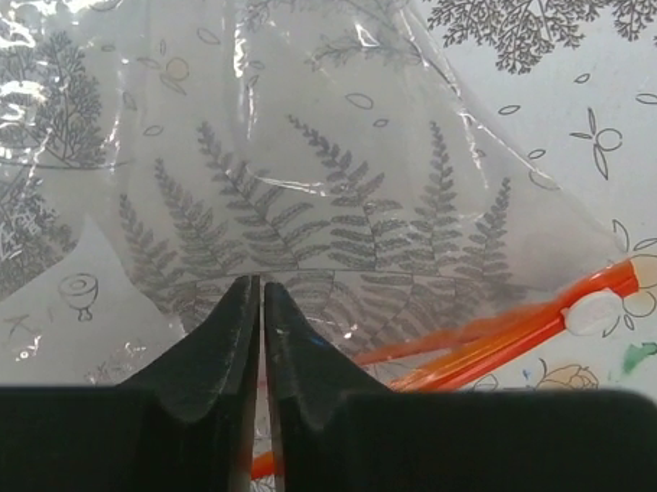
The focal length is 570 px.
Seen from the camera, point (621, 31) lies at a depth of 6.5 in.
Looking through the camera, point (539, 228) is about 7.1 in away.
The estimated depth of point (39, 460) from the camera is 1.2 in.
In this image, the depth of point (156, 129) is roughly 7.1 in.
In the real scene, point (539, 228) and point (444, 308) are separated by 1.5 in, point to point.
The camera sees point (628, 342) at a depth of 7.3 in.
